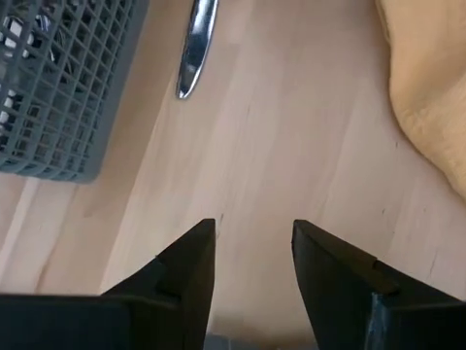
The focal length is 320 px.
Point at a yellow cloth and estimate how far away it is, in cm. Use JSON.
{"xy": [455, 117], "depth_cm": 19.3}
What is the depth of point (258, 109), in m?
0.24
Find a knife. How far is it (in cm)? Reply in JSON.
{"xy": [195, 47], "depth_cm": 25.1}
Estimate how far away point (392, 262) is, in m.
0.21
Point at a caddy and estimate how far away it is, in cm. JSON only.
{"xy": [19, 88], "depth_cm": 16.4}
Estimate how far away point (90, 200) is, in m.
0.25
